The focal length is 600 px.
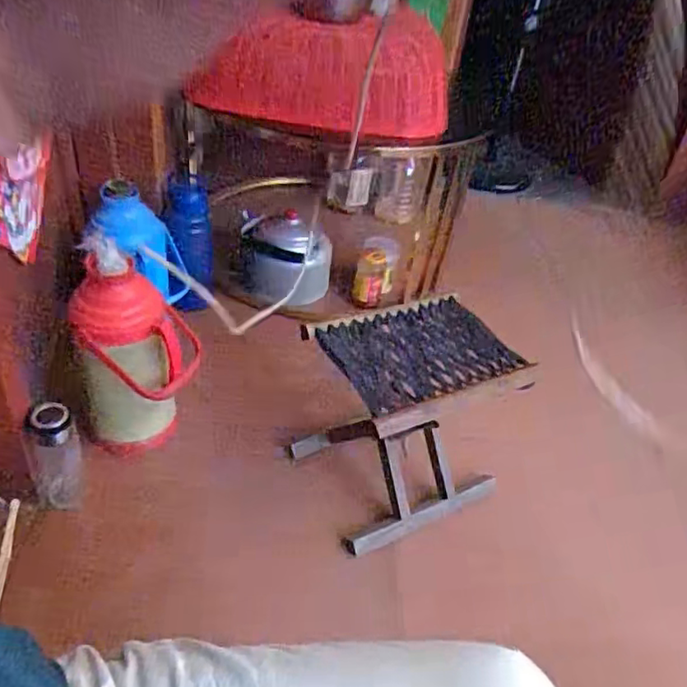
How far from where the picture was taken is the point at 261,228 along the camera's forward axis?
1445mm

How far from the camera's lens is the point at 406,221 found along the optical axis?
188.3 cm

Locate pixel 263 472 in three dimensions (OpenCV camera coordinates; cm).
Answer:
(-15.6, 25.2, 116.8)

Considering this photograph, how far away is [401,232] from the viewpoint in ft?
6.288

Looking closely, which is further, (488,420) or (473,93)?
(473,93)

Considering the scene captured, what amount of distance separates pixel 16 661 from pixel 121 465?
722mm

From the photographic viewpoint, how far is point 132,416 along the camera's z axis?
1049 millimetres

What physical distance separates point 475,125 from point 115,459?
3.430 ft

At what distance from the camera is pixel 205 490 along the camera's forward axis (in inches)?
45.08

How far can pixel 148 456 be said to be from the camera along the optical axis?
112.2 cm

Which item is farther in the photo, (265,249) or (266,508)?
(265,249)

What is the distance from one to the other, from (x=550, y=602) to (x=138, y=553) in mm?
725

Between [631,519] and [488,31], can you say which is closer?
[631,519]

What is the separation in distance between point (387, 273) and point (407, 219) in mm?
387

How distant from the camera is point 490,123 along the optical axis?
137.9 cm

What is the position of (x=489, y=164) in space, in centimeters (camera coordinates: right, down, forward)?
(38.3, -47.2, 157.2)

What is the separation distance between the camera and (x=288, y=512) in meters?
1.147

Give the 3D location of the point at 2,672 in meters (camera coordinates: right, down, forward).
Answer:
(-0.216, 0.208, 0.380)

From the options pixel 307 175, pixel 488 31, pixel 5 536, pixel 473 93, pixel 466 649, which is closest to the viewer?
pixel 466 649

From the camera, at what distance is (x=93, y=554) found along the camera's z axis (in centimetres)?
106.1

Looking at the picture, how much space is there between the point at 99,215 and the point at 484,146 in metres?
0.900

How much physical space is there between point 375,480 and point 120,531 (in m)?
0.474

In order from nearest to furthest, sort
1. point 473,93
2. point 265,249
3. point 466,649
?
point 466,649, point 473,93, point 265,249
